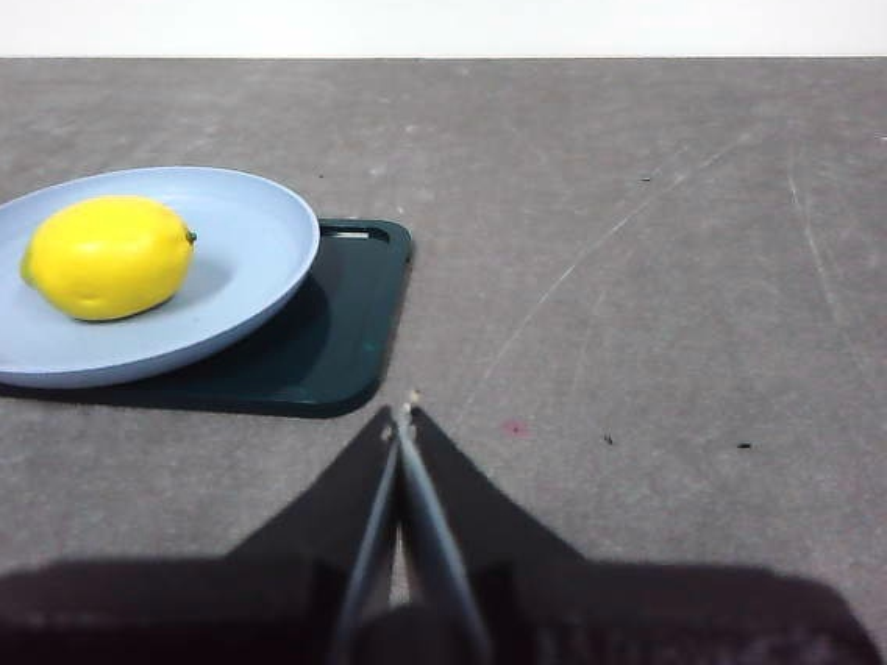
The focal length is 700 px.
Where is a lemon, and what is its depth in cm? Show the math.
Location: (108, 258)
Edges: (107, 195), (107, 319)
Apparent size = 319 - 195 = 124 px
Actual size: about 5.9 cm
Depth = focal length * actual size / apparent size = 700 * 5.9 / 124 = 33.3 cm
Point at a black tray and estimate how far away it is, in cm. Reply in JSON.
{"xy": [313, 361], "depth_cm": 32.7}
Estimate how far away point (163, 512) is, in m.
0.264
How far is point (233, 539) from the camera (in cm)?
25.3
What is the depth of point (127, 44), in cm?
76.8
